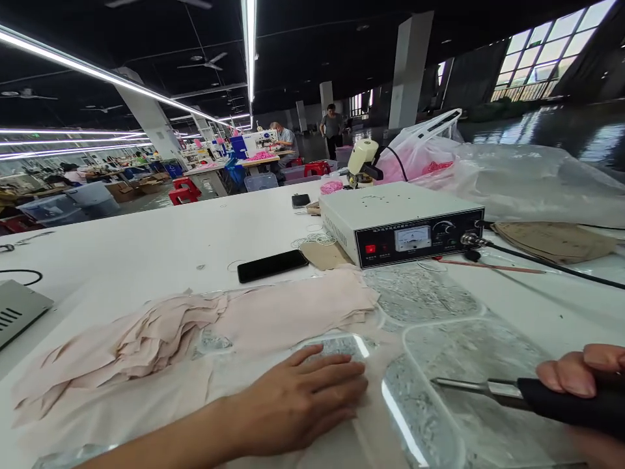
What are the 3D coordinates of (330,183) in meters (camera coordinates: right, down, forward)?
(0.075, -0.304, 0.945)

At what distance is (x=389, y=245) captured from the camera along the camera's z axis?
42.9 centimetres

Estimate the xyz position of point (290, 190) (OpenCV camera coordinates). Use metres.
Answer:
(-0.116, -0.291, 1.002)

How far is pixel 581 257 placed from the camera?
44.0 cm

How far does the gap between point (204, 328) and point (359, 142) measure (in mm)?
914

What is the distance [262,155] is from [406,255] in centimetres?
311.9

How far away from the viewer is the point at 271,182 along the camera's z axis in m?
3.230

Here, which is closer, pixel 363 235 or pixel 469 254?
pixel 363 235

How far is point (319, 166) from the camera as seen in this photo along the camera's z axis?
3.900 meters

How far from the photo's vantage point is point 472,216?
45.0 cm

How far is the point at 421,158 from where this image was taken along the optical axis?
80.3cm

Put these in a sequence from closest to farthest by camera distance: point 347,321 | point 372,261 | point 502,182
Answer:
point 347,321, point 372,261, point 502,182

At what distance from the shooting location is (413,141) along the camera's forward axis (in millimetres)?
805

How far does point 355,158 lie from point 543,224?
59.0cm

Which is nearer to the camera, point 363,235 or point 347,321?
point 347,321

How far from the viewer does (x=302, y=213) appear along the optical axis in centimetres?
78.2

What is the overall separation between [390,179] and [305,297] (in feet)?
2.409

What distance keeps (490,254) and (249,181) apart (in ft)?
10.495

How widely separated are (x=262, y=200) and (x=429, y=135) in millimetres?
724

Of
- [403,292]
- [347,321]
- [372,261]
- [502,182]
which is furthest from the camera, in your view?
[502,182]

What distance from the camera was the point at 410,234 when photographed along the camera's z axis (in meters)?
0.429

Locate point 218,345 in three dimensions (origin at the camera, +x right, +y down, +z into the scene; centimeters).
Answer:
(-15.0, 23.2, 30.5)
